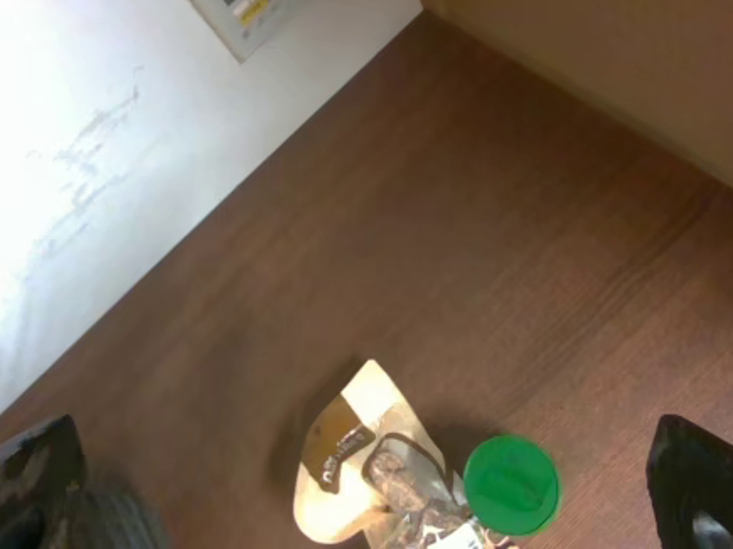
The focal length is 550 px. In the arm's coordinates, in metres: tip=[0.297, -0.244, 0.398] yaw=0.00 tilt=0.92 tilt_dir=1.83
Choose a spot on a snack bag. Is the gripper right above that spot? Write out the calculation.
Snack bag: at (381, 490)
Where the gripper would land: (523, 489)
Offset right in the picture ≈ -0.116 m
Offset up in the picture ≈ 0.001 m
Picture right, in the arm's axes = (cos(yaw), sin(yaw)) = (cos(0.00), sin(0.00)) = (1.000, 0.000)
Picture up, in the arm's axes = (-sin(yaw), cos(yaw)) = (0.000, 1.000)
Move = offset right × picture right + offset up × picture up = -0.116 × (1.000, 0.000) + 0.001 × (0.000, 1.000) = (-0.116, 0.001) m
Goal = tip + move = (0.297, -0.244) + (-0.116, 0.001) = (0.181, -0.243) m
Distance to move = √((-0.116)² + 0.001²) = 0.116 m
Lined up (within 0.02 m)? 0.116 ≥ 0.02, so no
